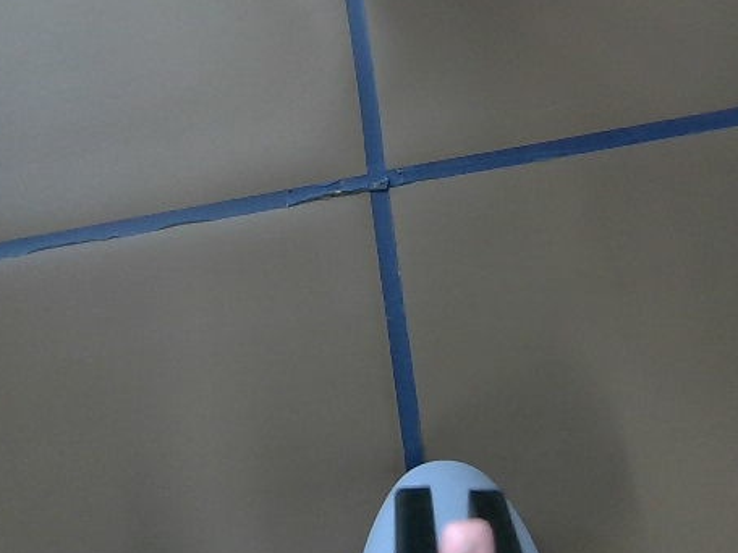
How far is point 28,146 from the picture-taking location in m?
0.437

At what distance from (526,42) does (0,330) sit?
1.062 ft

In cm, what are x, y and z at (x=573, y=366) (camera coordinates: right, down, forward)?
(9.9, 4.3, 36.0)

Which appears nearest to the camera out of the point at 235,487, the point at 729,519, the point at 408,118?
the point at 729,519

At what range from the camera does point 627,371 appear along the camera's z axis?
1.168 feet

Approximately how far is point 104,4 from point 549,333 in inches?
12.73

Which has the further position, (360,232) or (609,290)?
(360,232)

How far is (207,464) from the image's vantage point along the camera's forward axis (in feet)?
1.239

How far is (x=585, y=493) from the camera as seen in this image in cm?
34.6

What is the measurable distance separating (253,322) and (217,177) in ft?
0.278

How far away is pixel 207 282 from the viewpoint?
1.312ft

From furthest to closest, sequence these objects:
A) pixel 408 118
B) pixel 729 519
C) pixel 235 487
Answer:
pixel 408 118 > pixel 235 487 > pixel 729 519

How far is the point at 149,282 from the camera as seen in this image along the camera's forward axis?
0.405m

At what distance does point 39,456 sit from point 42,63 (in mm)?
227

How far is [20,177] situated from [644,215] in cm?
34.2

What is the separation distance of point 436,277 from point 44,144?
0.239 meters

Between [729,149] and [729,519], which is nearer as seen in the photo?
[729,519]

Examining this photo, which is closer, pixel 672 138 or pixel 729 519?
pixel 729 519

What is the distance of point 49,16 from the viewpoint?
1.497 ft

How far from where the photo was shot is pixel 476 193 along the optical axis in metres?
0.388

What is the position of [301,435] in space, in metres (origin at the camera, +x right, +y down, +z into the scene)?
(-0.033, 0.079, 0.373)

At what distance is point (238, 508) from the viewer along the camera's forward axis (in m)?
0.370

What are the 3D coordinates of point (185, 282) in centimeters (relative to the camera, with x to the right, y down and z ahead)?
(-9.7, 0.3, 40.2)
